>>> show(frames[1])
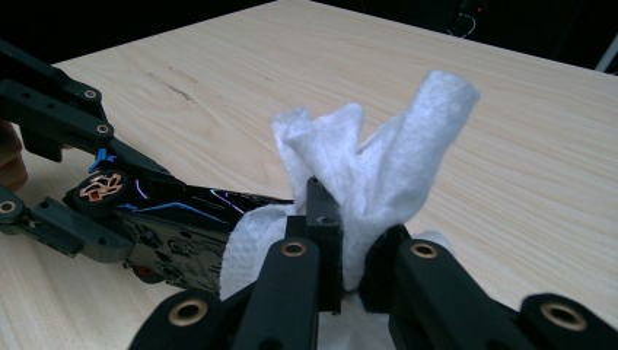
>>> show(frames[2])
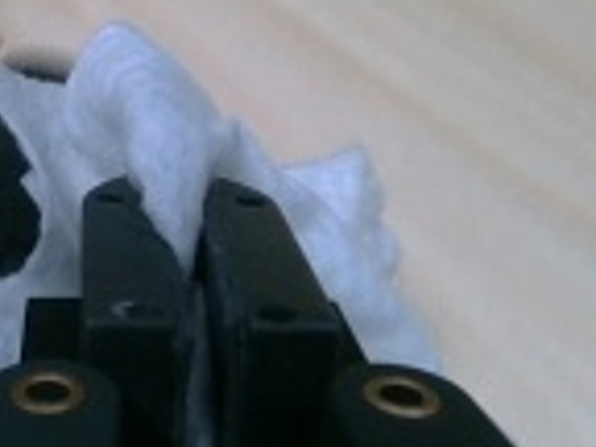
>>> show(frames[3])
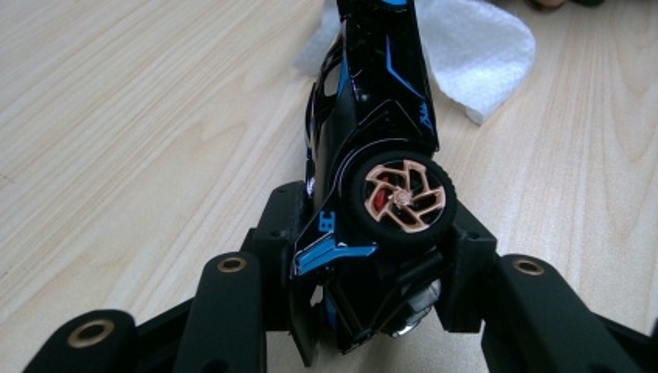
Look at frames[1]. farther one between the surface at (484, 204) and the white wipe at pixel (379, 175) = surface at (484, 204)
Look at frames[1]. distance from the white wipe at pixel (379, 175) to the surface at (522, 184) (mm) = 187
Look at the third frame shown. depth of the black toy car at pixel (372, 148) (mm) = 81
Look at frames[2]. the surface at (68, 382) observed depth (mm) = 68
